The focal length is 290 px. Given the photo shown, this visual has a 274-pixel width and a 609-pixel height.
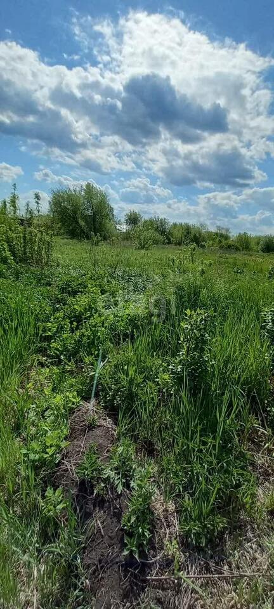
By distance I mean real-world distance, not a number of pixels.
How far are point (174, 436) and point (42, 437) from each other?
941 mm

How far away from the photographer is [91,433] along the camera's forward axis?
2.22m

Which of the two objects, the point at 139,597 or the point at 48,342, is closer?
the point at 139,597

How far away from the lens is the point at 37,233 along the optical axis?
25.2ft

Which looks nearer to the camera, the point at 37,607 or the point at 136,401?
the point at 37,607

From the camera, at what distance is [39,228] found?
319 inches

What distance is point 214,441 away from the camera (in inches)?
76.9

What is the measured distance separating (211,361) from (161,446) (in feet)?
2.67

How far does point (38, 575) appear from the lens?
1459mm

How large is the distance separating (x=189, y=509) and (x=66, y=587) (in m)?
0.74

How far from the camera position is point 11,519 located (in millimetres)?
1627

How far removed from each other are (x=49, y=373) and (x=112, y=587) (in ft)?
5.69

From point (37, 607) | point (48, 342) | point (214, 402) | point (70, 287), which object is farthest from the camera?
point (70, 287)

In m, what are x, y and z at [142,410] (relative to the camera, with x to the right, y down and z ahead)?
(0.04, 0.84, 2.31)

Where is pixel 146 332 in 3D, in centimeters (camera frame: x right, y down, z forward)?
(10, 30, 312)

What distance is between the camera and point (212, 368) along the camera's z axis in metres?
2.49

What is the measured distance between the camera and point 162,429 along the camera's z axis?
2238mm

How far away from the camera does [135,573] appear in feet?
4.92

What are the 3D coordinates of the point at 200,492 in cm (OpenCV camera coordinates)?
(39, 116, 179)

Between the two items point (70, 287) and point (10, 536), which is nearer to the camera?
point (10, 536)

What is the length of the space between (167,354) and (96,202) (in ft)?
136

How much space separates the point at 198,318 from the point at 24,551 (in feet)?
6.24

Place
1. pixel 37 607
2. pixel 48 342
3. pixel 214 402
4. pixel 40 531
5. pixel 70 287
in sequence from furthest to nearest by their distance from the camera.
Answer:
pixel 70 287 → pixel 48 342 → pixel 214 402 → pixel 40 531 → pixel 37 607
